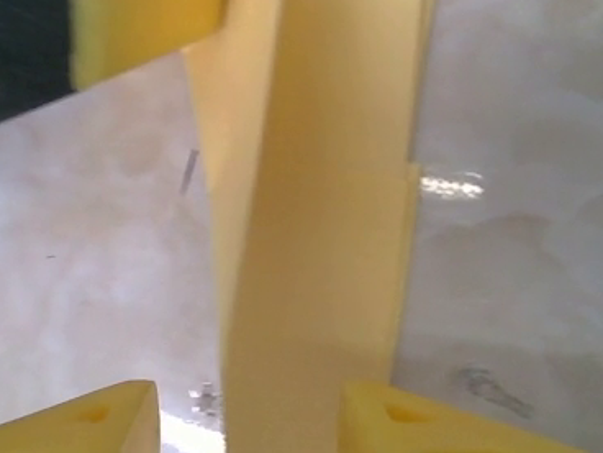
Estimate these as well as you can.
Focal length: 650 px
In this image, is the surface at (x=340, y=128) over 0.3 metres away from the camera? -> Nope.
